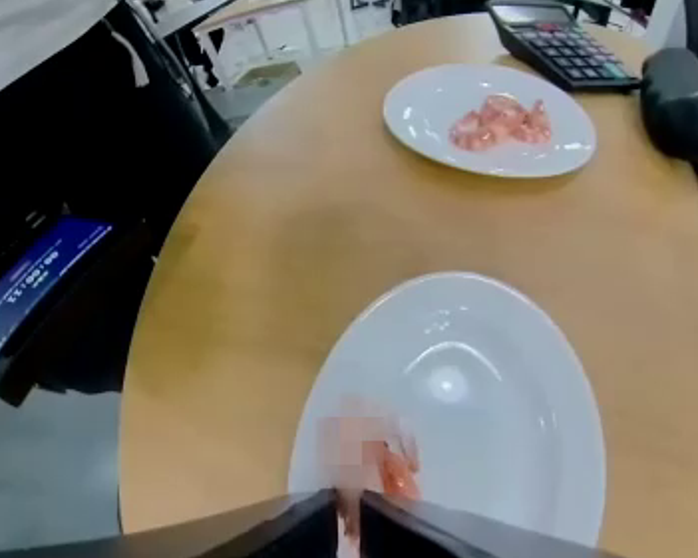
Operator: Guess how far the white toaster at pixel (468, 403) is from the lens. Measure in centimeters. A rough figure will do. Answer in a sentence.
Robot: No white toaster in view, so I can't say.
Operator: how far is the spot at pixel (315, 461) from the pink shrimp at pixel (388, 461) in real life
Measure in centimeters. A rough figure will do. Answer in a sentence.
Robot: Measured point to point, the pink shrimp at pixel (388, 461) and the spot at pixel (315, 461) are 3 cm apart.
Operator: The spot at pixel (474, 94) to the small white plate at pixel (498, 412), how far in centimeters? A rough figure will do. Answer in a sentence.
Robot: The spot at pixel (474, 94) and the small white plate at pixel (498, 412) sit about 24 cm from each other.
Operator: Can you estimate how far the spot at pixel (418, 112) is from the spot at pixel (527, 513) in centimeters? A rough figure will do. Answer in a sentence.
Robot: The distance of the spot at pixel (527, 513) from the spot at pixel (418, 112) is about 25 cm.
